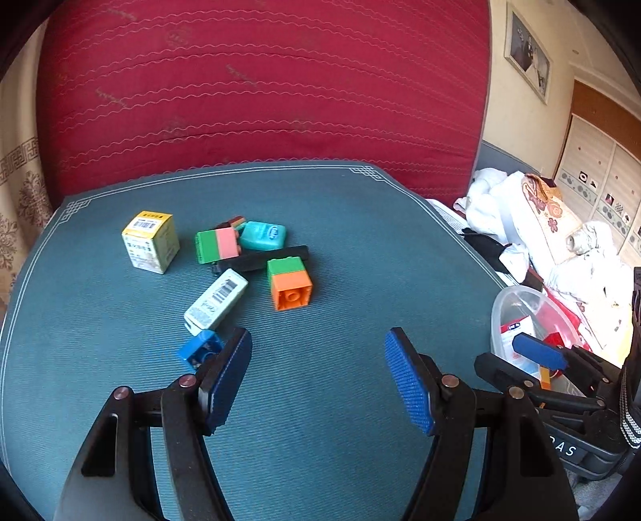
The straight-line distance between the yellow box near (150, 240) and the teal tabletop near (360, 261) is 23.8 centimetres.
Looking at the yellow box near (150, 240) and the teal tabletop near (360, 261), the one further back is the teal tabletop.
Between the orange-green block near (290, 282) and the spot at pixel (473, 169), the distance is 123.2 centimetres.
